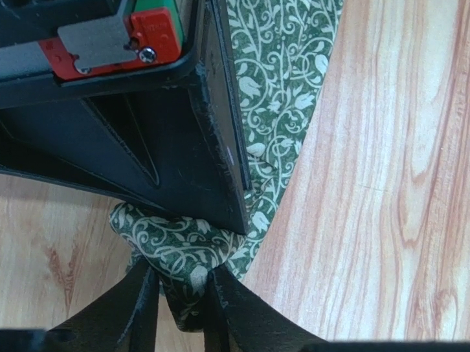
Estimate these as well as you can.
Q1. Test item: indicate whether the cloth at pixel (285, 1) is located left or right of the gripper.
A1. Right

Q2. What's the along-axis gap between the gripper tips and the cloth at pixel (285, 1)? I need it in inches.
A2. 2.6 in

